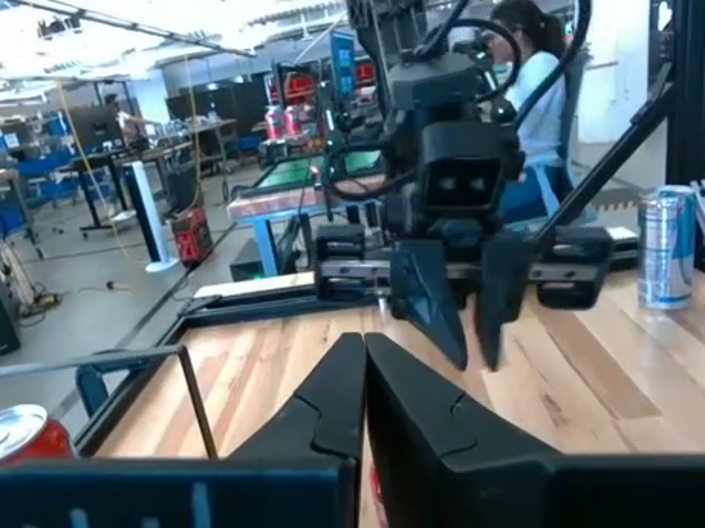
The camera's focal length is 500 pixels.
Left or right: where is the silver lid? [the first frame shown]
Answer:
left
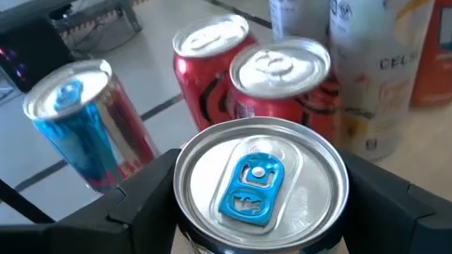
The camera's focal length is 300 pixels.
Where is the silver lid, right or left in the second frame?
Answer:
right
